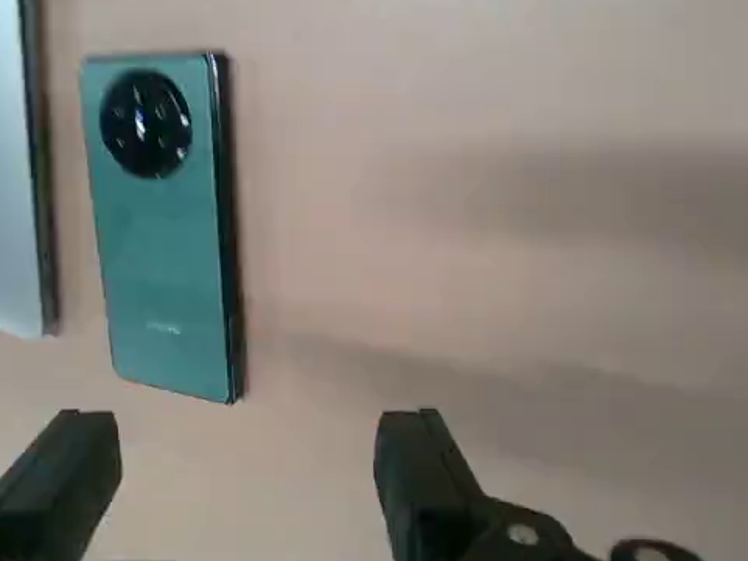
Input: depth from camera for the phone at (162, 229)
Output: ~25.9 cm.
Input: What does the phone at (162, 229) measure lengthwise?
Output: ~15.1 cm.
